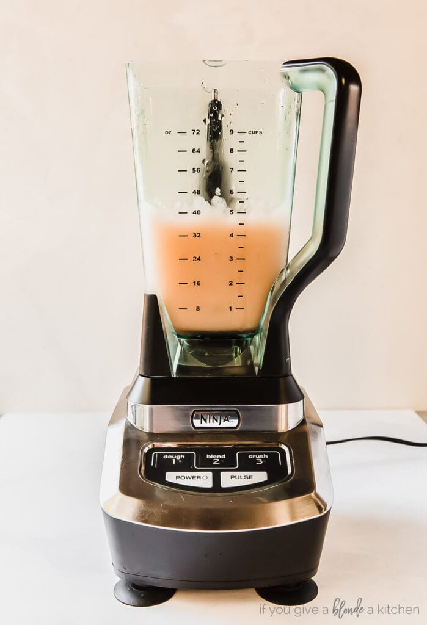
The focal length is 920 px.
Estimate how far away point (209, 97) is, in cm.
74.1
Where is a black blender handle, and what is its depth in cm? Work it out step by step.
Location: (330, 202)
Opposite edges: (283, 375), (346, 62)
Span in the image = √((346 − 283)² + (375 − 62)²) = 319 px
Actual span ≈ 24.3 cm
Depth = focal length × actual span / span in the image = 920 × 24.3 / 319 = 70.1 cm
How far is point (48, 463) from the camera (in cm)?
94.9
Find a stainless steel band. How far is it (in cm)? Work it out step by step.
Location: (187, 412)
Opposite edges: (127, 417), (302, 417)
Span in the image = 302 − 127 = 175 px
Actual span ≈ 13.9 cm
Depth = focal length × actual span / span in the image = 920 × 13.9 / 175 = 73.1 cm
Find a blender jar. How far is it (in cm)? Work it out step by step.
Location: (214, 203)
Opposite edges: (212, 63), (217, 373)
Span in the image = √((217 − 212)² + (373 − 63)²) = 310 px
Actual span ≈ 25.4 cm
Depth = focal length × actual span / span in the image = 920 × 25.4 / 310 = 75.4 cm
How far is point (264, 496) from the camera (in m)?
0.686
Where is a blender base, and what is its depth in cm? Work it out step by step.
Location: (215, 519)
Opposite edges: (105, 517), (328, 517)
Span in the image = 328 − 105 = 223 px
Actual span ≈ 16.7 cm
Depth = focal length × actual span / span in the image = 920 × 16.7 / 223 = 68.9 cm
